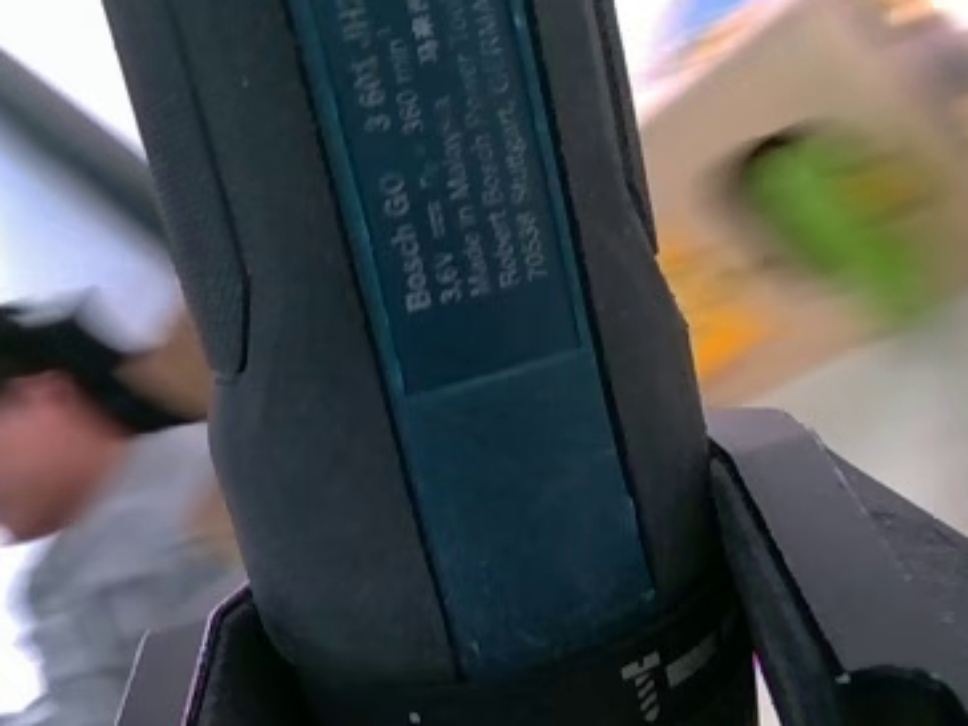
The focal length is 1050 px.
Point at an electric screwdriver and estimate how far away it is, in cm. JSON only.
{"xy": [365, 30], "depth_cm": 5.9}
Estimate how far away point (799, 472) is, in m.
0.073
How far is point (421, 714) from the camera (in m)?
0.072
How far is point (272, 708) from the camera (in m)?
0.078
